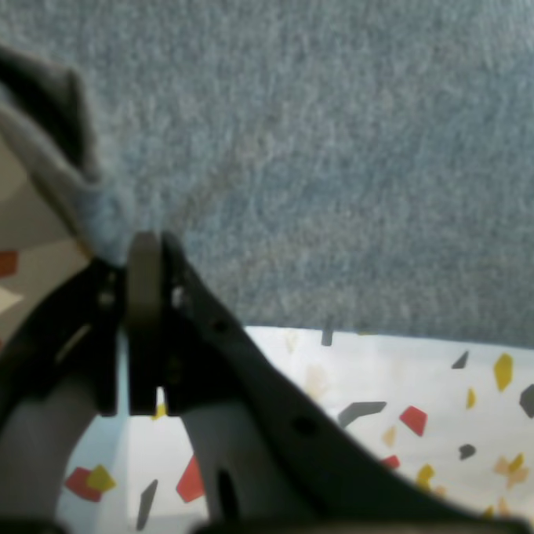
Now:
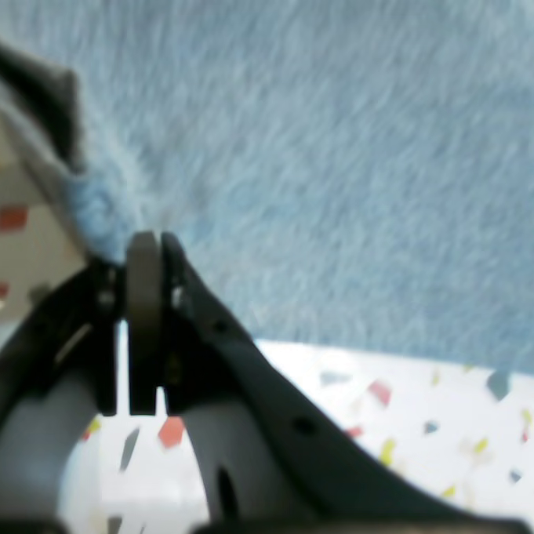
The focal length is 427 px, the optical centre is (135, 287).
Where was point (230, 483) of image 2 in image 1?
on the gripper
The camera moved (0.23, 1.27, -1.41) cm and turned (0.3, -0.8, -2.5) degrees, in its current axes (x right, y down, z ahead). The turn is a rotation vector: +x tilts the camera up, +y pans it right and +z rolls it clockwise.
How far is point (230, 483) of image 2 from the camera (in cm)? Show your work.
Same point in image 1: it moves with the camera, so can't triangulate
Depth by eye ≈ 8.0 cm
